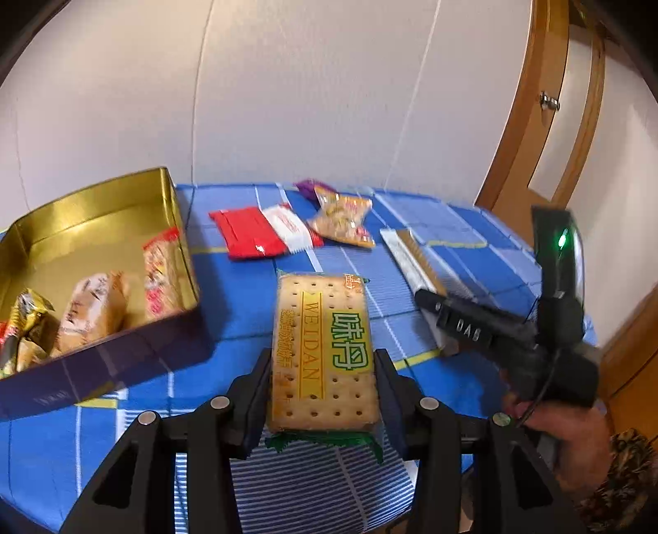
Q: Depth reading at the red-and-white pack @ 263,232?
A: Approx. 10 inches
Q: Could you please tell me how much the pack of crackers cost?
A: Sorry, the photo can't show that.
Q: Calculate the distance from the WEIDAN cracker pack @ 321,349 to the red-and-white pack @ 263,232.
A: Approx. 7 inches
Q: Is it the point at 360,409 or the point at 143,224 that's closer to the camera?
A: The point at 360,409
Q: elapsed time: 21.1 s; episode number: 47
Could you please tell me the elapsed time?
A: 21.1 s
Q: How long would a straight line from the point at 143,224 to the point at 396,322 be?
A: Approx. 12 inches
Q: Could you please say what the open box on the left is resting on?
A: A blue patterned cloth.
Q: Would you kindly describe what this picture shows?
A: A black gripper is around a pack of crackers on a blue patterned cloth, with a gold-lined box of snacks to the left, other packets behind, and a hand holding a black device on the right.
